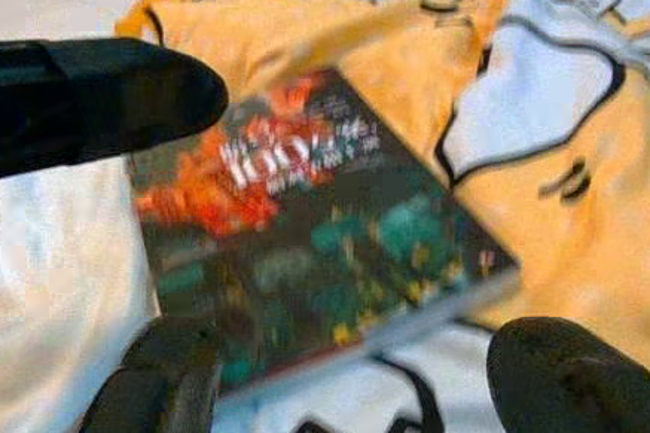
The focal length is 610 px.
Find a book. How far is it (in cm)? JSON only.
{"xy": [299, 229], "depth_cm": 27.6}
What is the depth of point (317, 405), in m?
0.21
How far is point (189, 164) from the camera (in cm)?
33.6
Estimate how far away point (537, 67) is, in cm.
30.6
